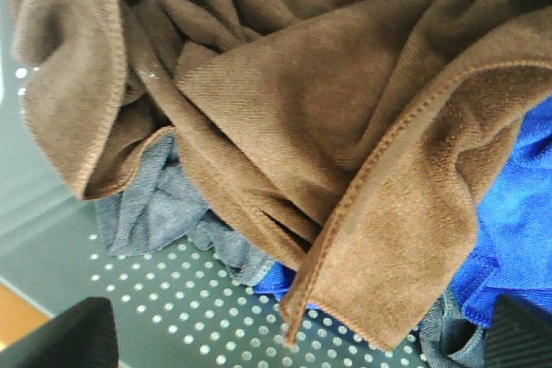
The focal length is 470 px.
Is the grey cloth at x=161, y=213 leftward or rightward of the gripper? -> left
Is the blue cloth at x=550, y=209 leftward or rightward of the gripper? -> right
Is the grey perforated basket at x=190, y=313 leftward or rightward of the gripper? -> left
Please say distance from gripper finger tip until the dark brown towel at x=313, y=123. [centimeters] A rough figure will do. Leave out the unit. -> 10
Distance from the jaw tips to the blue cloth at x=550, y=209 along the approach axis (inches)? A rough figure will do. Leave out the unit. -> 4
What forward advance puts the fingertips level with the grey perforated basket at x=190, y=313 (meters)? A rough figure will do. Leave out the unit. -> 0.12
